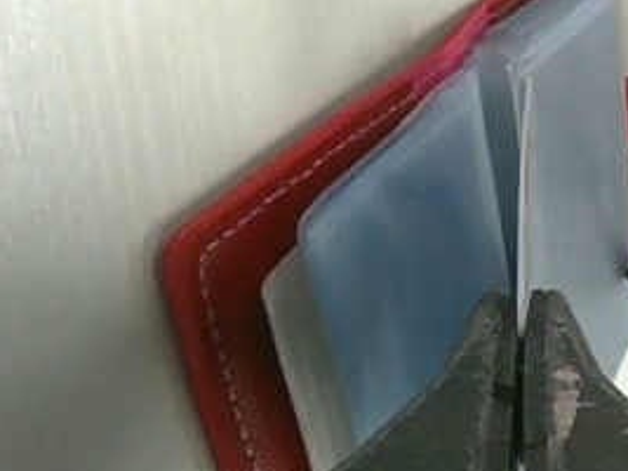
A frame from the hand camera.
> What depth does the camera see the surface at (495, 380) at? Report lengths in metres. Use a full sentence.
Relative to the camera, the surface at (495, 380) sits at a depth of 0.106 m.
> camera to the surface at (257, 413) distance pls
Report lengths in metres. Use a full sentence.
Relative to the camera, the surface at (257, 413) sits at a depth of 0.139 m.
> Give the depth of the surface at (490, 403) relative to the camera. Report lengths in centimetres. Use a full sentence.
Along the camera's viewing axis, the surface at (490, 403) is 9.9 cm out.
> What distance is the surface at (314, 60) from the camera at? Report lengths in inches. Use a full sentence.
The camera is separated from the surface at (314, 60) by 6.0 in.
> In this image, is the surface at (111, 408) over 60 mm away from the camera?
Yes.
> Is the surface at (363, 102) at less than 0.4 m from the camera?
Yes.
